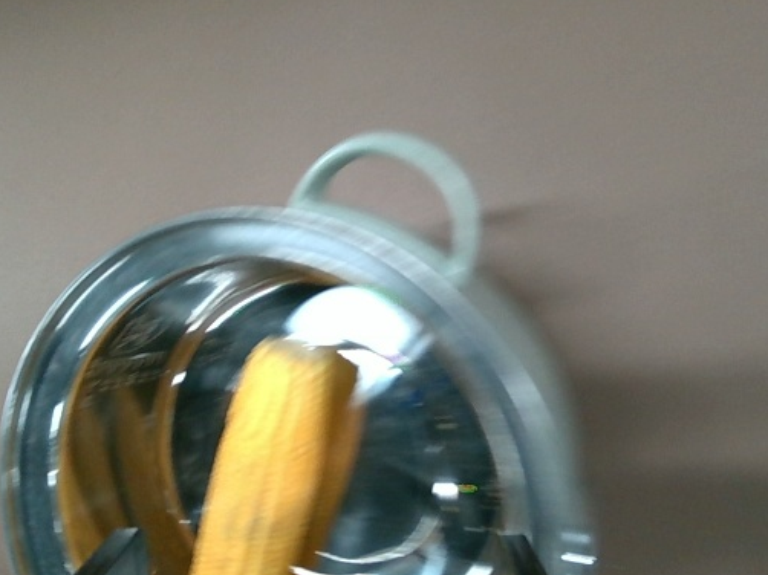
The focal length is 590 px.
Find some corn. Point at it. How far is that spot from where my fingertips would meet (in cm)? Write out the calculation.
Where the fingertips would meet: pixel (325, 546), depth ≈ 16.4 cm
Corn: pixel (271, 458), depth ≈ 22.4 cm
Ahead = object depth − fingertip depth = 22.4 − 16.4 = 6.0 cm
Right of the fingertips ≈ -2.4 cm
Down from the fingertips ≈ -1.2 cm
Distance = √(ahead² + right² + down²) = √(6.0² + (-2.4)² + (-1.2)²) = 6.6 cm
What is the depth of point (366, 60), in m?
0.34
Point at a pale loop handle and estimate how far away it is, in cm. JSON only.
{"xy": [413, 152], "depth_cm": 33.2}
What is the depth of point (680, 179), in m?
0.29
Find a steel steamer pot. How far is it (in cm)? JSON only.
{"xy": [124, 381], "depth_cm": 27.2}
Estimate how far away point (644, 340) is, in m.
0.30
